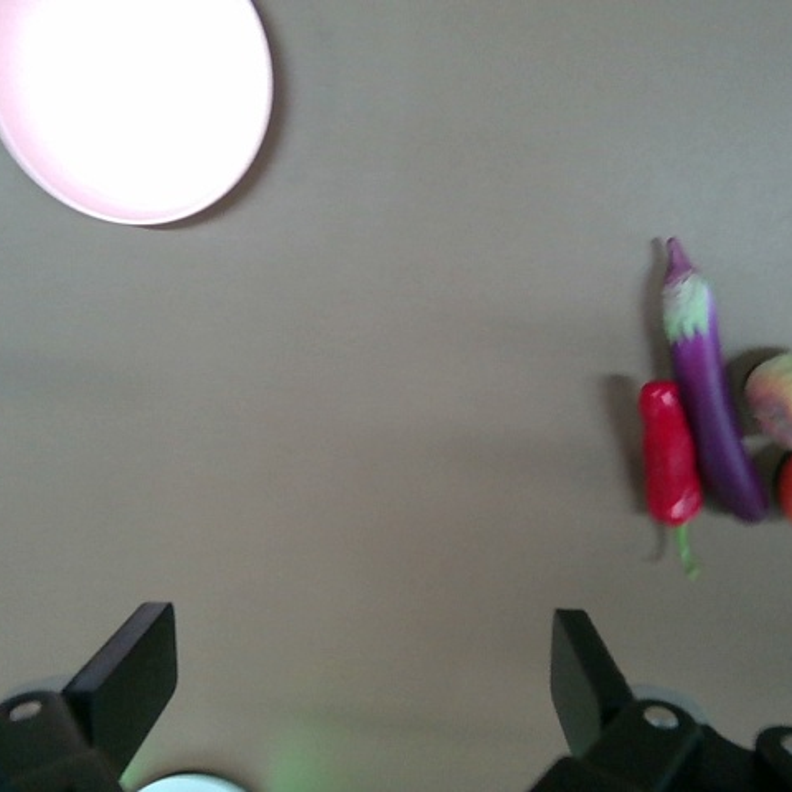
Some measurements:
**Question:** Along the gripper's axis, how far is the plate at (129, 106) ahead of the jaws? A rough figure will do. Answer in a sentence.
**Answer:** Along the gripper's pointing direction, the plate at (129, 106) lies ahead of the fingertips by 0.32 m.

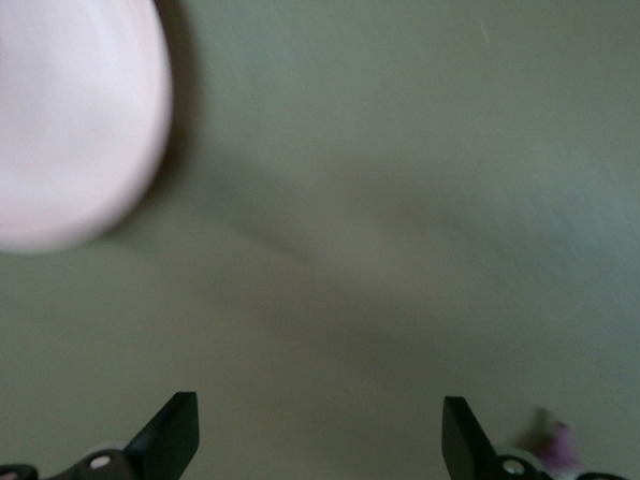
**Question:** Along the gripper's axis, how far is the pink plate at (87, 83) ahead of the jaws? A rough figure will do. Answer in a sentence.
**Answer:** Along the gripper's pointing direction, the pink plate lies ahead of the fingertips by 0.08 m.

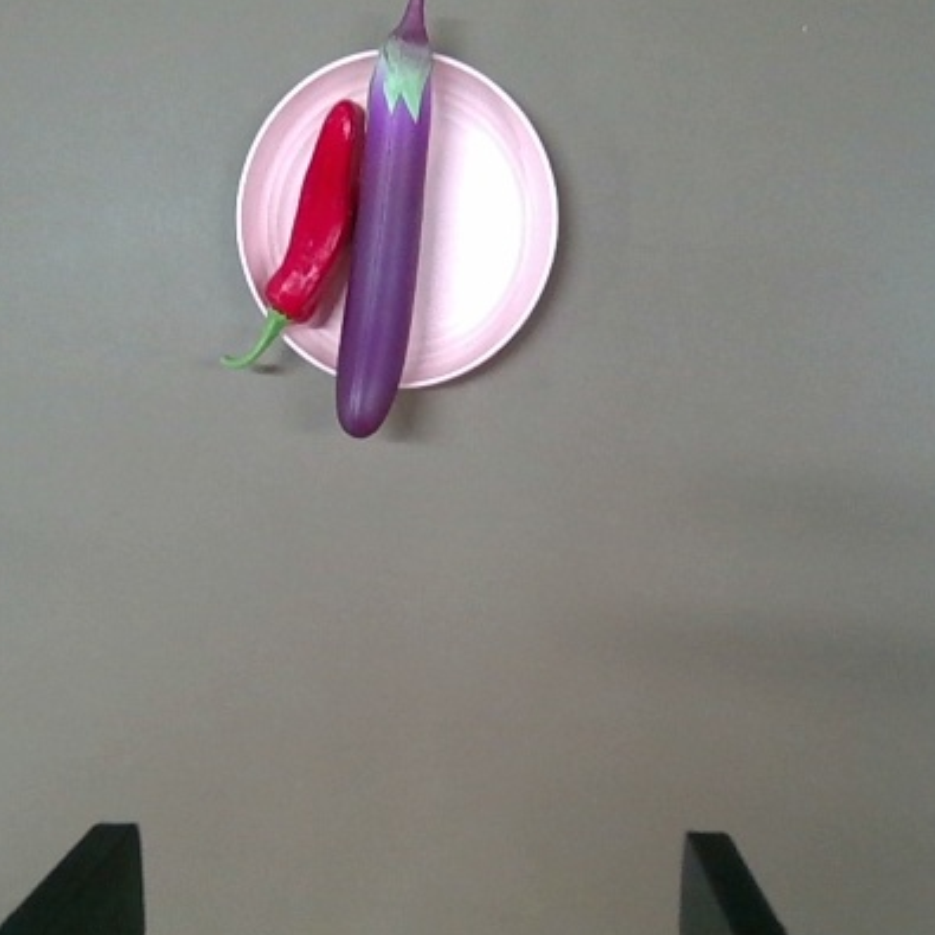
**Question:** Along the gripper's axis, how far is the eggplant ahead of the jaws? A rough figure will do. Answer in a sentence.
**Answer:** Along the gripper's pointing direction, the eggplant lies ahead of the fingertips by 0.37 m.

